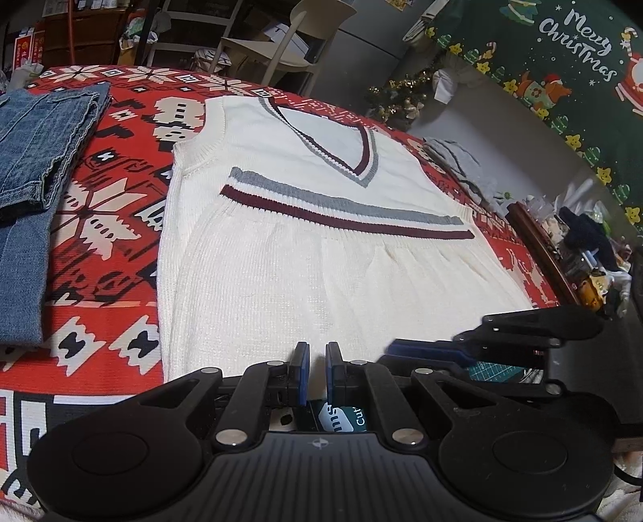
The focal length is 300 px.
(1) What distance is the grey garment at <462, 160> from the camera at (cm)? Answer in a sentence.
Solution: The grey garment at <462, 160> is at a depth of 57.2 cm.
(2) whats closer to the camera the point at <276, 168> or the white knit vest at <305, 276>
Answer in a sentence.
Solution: Looking at the point at <276, 168> and the white knit vest at <305, 276>, the camera sits closer to the white knit vest at <305, 276>.
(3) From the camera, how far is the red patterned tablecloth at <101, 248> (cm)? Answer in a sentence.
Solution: Seen from the camera, the red patterned tablecloth at <101, 248> lies at a depth of 15.4 cm.
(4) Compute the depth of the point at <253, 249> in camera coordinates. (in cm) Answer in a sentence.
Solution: The camera sees the point at <253, 249> at a depth of 20.0 cm.
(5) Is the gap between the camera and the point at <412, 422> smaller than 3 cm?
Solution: no
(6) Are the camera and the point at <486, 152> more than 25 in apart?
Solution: yes
